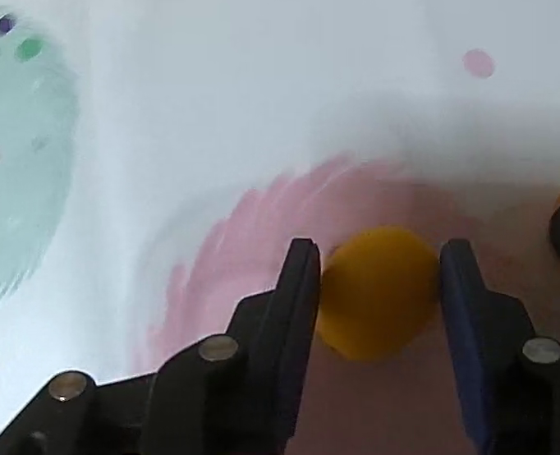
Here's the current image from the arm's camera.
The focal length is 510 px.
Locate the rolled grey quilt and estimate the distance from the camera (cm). No rolled grey quilt visible
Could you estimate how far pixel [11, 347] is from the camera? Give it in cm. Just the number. 13.5
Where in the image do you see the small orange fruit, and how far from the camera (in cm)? [376, 292], 11.9 cm
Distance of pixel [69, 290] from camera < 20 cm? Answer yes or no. Yes
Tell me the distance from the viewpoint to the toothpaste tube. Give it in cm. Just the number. Not in the image
